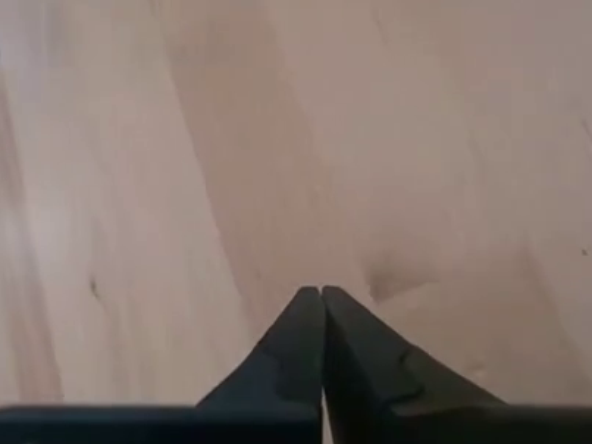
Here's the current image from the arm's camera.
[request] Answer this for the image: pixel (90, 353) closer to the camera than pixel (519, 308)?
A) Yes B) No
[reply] B)
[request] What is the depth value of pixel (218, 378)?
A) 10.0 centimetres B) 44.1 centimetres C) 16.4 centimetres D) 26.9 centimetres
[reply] C)
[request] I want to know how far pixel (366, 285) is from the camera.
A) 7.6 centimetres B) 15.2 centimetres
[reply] B)
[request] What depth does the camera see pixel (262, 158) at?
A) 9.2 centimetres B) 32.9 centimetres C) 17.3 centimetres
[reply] C)
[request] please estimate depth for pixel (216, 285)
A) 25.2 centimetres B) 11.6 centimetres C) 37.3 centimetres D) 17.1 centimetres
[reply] D)
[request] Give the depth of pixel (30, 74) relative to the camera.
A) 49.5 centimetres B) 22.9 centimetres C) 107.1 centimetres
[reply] B)
